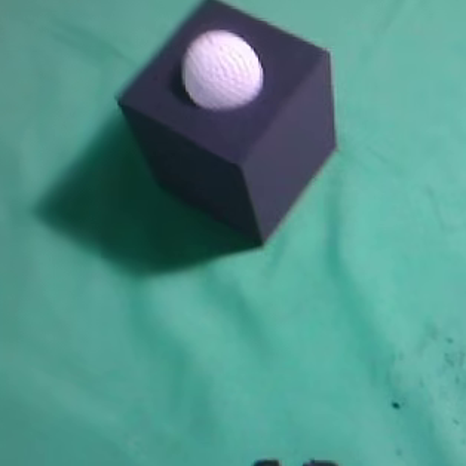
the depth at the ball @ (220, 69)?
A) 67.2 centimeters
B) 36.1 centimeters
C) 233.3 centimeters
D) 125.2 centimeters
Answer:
B
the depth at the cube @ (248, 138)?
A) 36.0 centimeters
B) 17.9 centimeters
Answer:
A
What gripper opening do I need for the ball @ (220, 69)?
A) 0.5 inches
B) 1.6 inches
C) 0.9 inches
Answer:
B
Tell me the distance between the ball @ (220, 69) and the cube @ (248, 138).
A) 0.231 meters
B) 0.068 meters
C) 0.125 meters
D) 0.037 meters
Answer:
D
